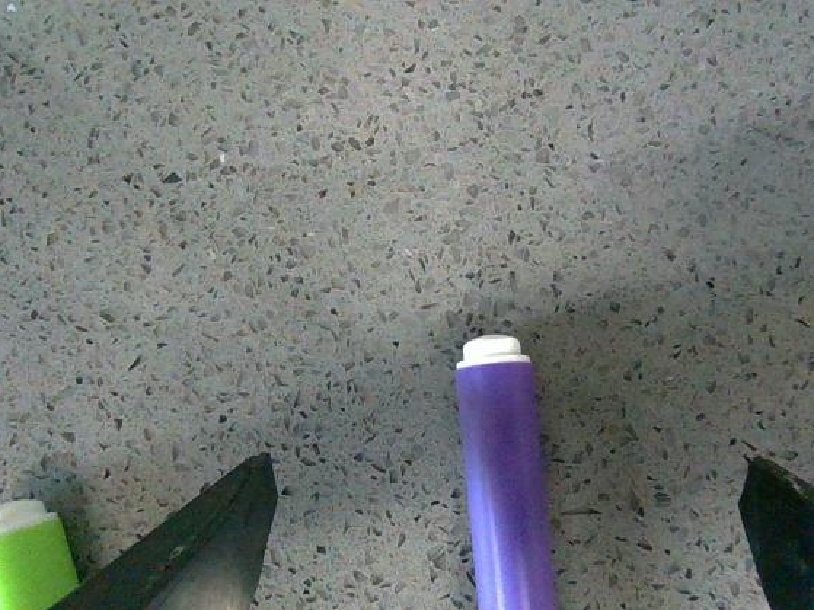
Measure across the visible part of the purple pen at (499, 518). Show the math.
Real size ≈ 1.5 cm
Edge pixels: (471, 521), (546, 514)
Size in the image = √((546 - 471)² + (521 - 514)²) = 75 px
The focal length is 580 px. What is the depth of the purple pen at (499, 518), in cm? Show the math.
Distance from the camera = focal length × real size / size in the image = 580 × 1.5 / 75 = 11.6 cm
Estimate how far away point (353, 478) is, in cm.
12.3
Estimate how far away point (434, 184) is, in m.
0.129
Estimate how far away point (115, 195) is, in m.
0.132
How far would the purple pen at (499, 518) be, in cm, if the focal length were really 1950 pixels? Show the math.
Distance from the camera = focal length × real size / size in the image = 1950 × 1.5 / 75 = 39.0 cm
